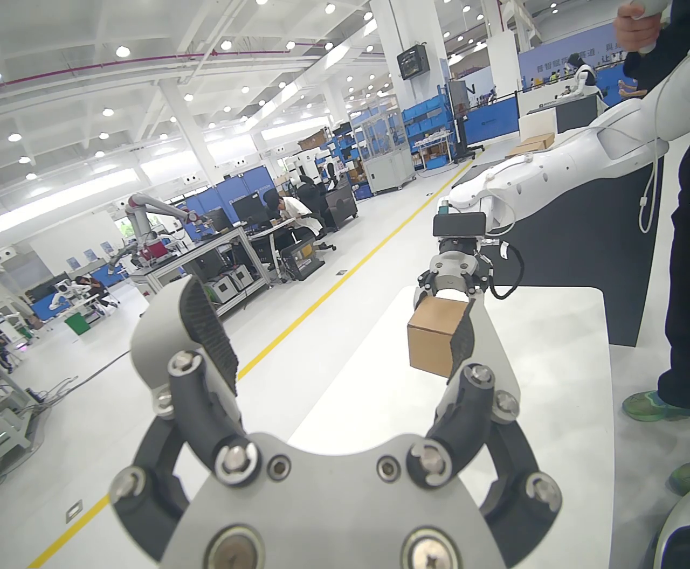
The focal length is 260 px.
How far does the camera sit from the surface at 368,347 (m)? 0.806 meters.
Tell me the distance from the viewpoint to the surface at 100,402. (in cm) 255.3 centimeters.
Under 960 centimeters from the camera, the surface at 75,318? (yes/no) Yes.
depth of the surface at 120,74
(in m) 4.156 meters.
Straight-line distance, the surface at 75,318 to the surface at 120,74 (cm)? 485.3 centimeters.
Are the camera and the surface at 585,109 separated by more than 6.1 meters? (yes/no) No.
